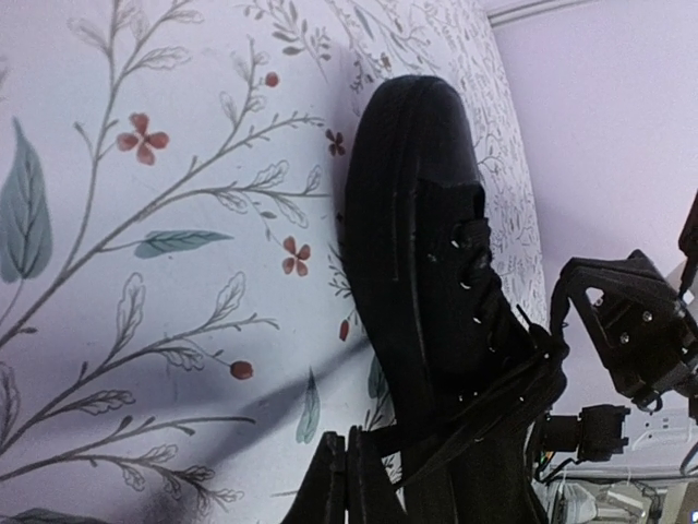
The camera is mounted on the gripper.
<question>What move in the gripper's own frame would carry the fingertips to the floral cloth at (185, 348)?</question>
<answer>0.041 meters left, 0.028 meters up, 0.007 meters forward.</answer>
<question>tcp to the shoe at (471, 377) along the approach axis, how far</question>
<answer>Approx. 0.041 meters.</answer>
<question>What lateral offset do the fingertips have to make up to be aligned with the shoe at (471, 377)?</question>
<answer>0.050 meters right.</answer>
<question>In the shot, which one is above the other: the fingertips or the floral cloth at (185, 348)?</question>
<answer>The floral cloth at (185, 348).</answer>
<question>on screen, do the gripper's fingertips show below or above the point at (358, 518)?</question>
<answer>Above.</answer>
